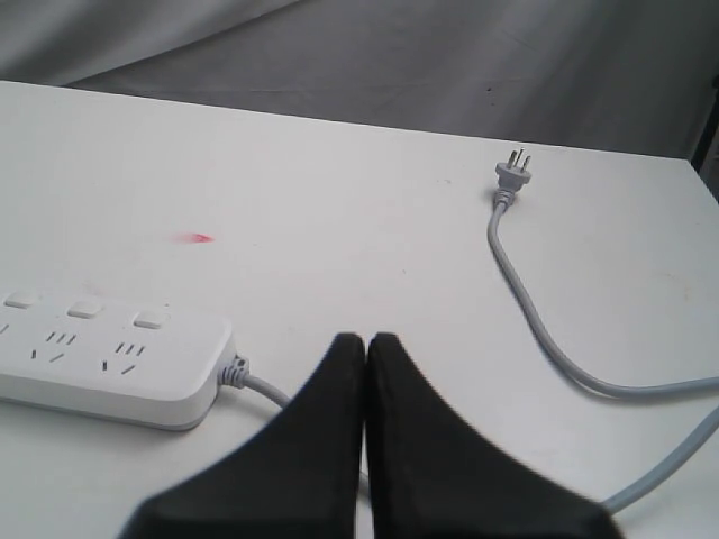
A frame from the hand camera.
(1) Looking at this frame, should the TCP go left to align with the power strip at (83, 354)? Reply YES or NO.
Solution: YES.
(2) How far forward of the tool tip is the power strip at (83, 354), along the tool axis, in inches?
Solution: 6.5 in.
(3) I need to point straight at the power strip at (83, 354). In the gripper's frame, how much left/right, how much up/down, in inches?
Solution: 5.9 in to the left, 3.4 in down.
